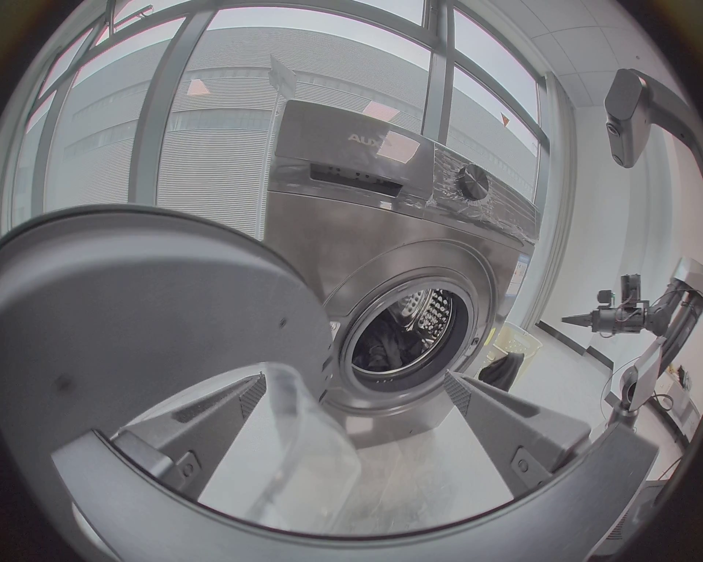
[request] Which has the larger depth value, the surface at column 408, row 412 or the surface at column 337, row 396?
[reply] surface at column 408, row 412
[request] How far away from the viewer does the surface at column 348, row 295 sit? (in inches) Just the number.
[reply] 11.4
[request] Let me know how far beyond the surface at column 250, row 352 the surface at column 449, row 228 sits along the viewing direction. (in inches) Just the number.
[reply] 6.7
